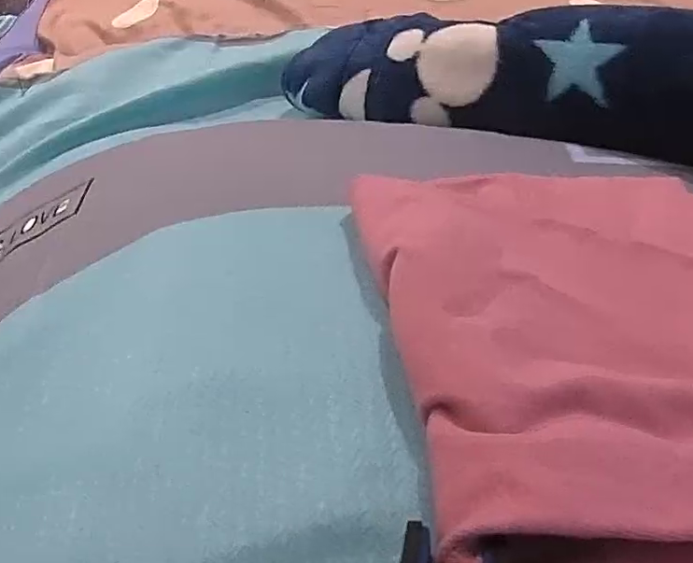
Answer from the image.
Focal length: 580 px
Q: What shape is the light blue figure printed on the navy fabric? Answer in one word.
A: Star
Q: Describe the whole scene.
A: A folded pink cloth lies on a turquoise and grey fabric surface, with a dark gripper tip showing at the bottom edge. Behind it is a navy fleece roll with a light blue star and cream spots, and some orange patterned fabric is visible at the top left.
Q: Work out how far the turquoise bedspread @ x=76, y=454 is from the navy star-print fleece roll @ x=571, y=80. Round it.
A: Somewhere around 32 centimeters.
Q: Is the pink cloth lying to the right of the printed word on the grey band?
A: Yes, it is.
